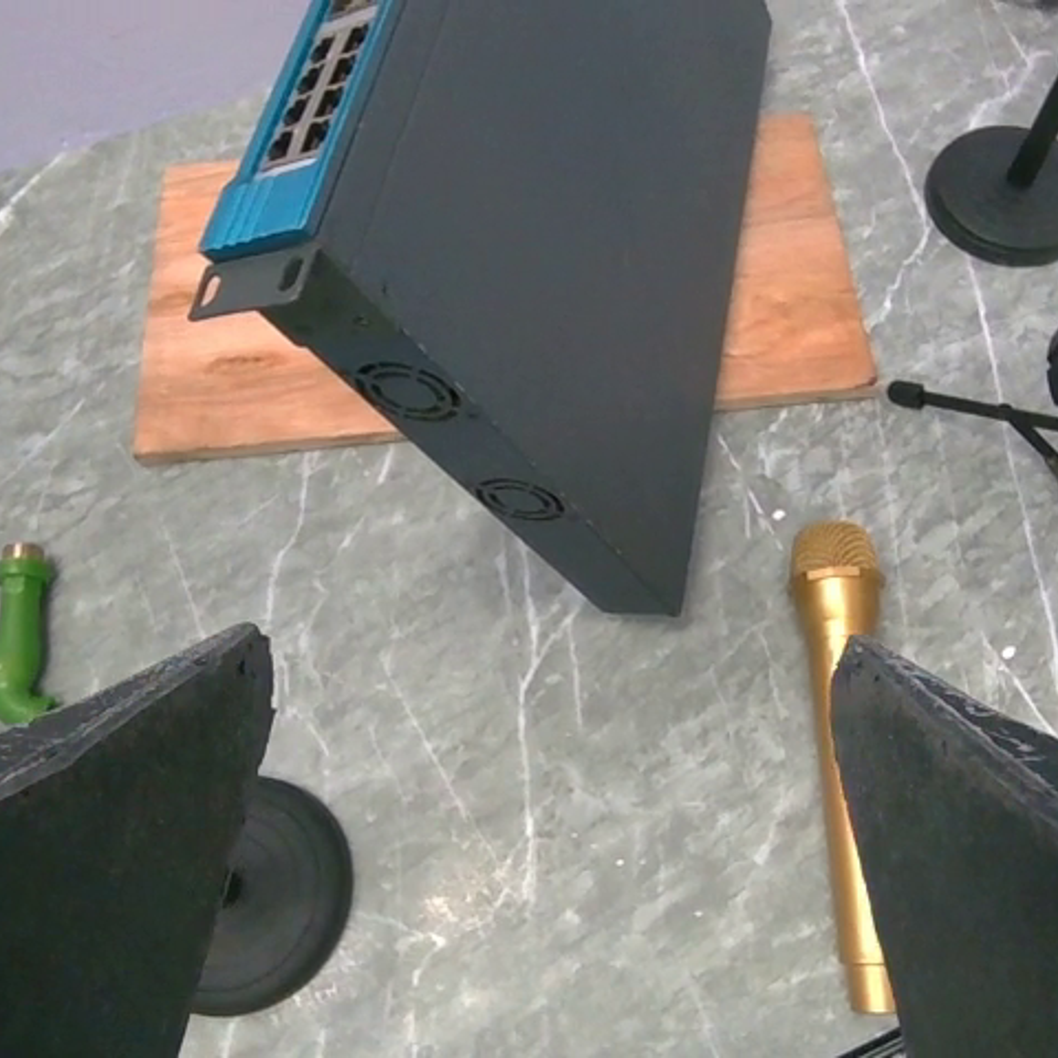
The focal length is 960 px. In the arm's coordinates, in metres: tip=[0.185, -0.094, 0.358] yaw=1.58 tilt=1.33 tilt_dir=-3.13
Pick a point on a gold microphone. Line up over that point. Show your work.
Gold microphone: pixel (836, 583)
Where the gripper would land: (576, 874)
Error right in the image ~ 0.127 m
Error up in the image ~ 0.136 m
Image right, in the arm's axes = (cos(yaw), sin(yaw)) = (cos(1.58), sin(1.58)) = (-0.009, 1.000)
Image up, in the arm's axes = (-sin(yaw), cos(yaw)) = (-1.000, -0.009)
Move = error right * image right + error up * image up = 0.127 * (-0.009, 1.000) + 0.136 * (-1.000, -0.009) = (-0.137, 0.126) m
New position = tip + move = (0.185, -0.094) + (-0.137, 0.126) = (0.048, 0.032) m
Distance to move = sqrt((-0.137)**2 + 0.126**2) = 0.186 m
Lined up before moving (within 0.02 m)? 0.186 >= 0.02, so no
